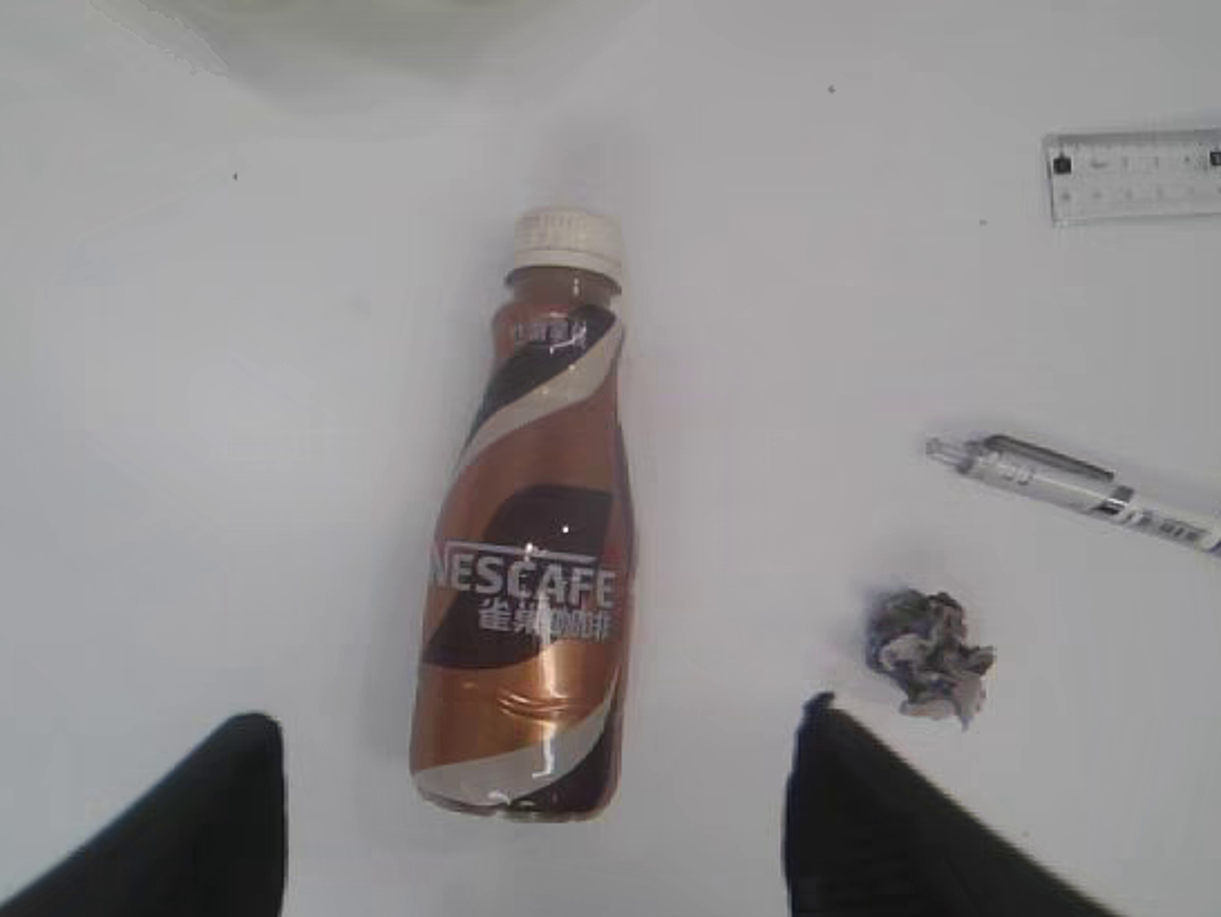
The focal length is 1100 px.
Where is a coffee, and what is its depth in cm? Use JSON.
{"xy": [533, 560], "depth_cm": 28.1}
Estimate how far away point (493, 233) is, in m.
0.341
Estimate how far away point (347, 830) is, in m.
0.330
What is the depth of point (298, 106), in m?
0.337
